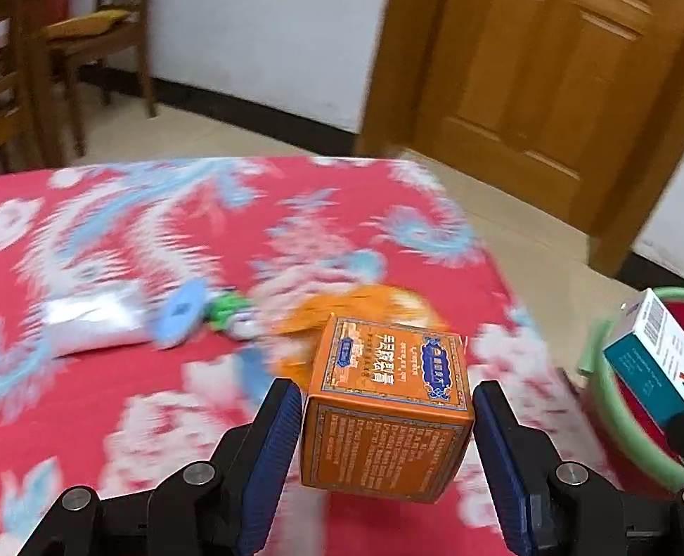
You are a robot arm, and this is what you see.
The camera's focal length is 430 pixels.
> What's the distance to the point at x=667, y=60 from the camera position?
0.94 meters
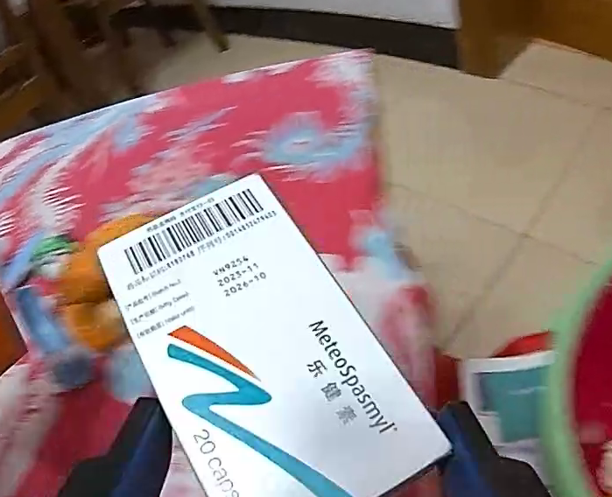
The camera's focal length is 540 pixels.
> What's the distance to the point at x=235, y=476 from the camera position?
0.10 meters
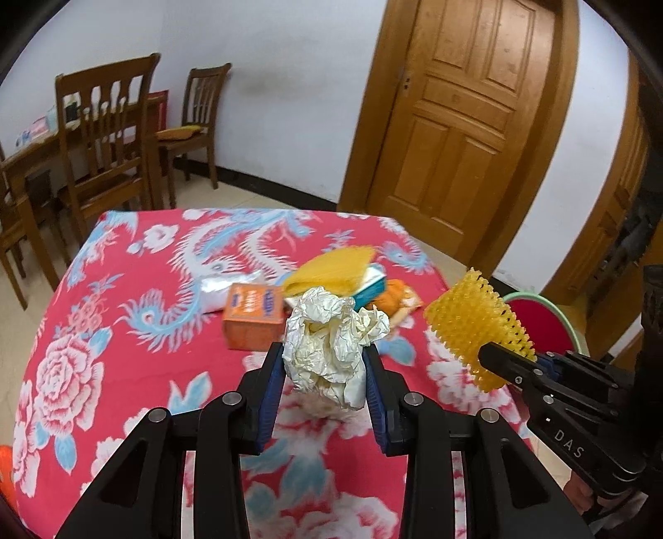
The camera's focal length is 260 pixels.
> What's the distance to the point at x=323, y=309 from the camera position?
0.11 meters
